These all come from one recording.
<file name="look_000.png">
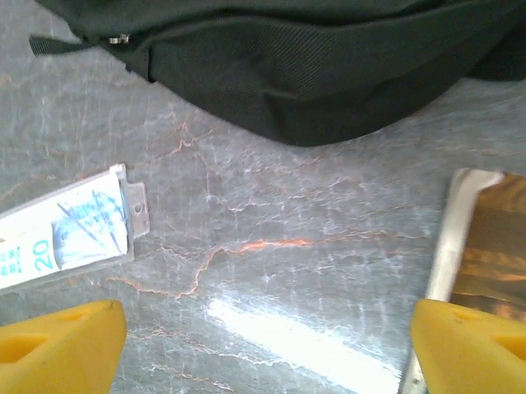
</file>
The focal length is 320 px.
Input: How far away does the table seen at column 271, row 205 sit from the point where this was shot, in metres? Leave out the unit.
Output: 0.237
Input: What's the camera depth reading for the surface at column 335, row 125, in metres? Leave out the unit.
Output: 0.188
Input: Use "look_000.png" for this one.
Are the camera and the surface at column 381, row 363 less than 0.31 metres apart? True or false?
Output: True.
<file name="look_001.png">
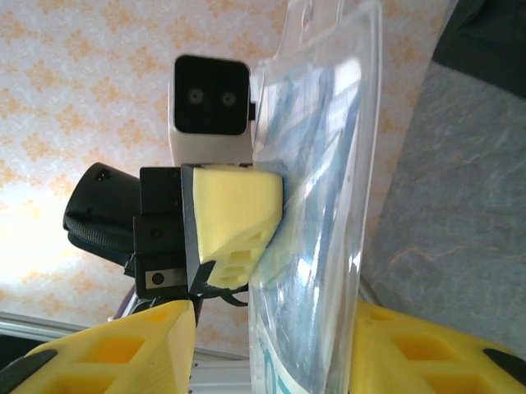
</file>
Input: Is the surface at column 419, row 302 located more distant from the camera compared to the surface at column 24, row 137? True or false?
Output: False.
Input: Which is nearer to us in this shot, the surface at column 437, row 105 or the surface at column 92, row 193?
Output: surface at column 92, row 193
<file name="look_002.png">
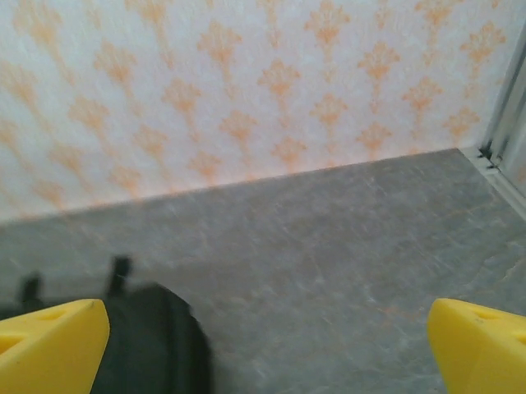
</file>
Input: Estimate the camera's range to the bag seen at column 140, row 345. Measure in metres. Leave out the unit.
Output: 0.257
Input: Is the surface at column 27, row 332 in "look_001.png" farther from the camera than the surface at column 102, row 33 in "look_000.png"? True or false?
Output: True.
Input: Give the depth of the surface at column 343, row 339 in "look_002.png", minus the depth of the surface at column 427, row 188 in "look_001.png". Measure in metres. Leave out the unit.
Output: -0.167
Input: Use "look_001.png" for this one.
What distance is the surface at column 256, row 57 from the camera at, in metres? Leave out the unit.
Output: 0.623
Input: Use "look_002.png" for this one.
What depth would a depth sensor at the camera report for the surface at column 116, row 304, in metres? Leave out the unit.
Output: 0.289
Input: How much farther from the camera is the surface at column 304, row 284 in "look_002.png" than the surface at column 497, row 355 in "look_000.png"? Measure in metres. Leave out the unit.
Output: 0.328
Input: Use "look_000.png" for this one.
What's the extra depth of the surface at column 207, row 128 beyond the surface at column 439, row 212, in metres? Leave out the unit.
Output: 0.068
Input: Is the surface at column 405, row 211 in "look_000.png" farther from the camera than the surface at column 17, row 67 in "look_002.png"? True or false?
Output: False.
